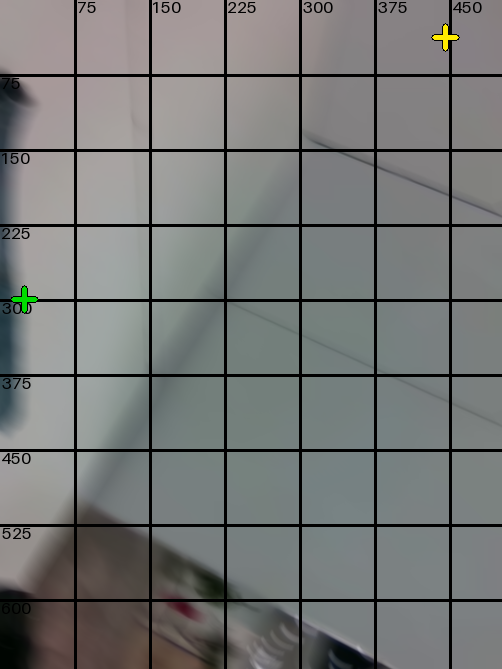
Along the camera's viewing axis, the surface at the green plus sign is 0.477 m out.
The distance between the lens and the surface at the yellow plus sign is 0.966 m.
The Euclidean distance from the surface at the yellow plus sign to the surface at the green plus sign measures 0.791 m.
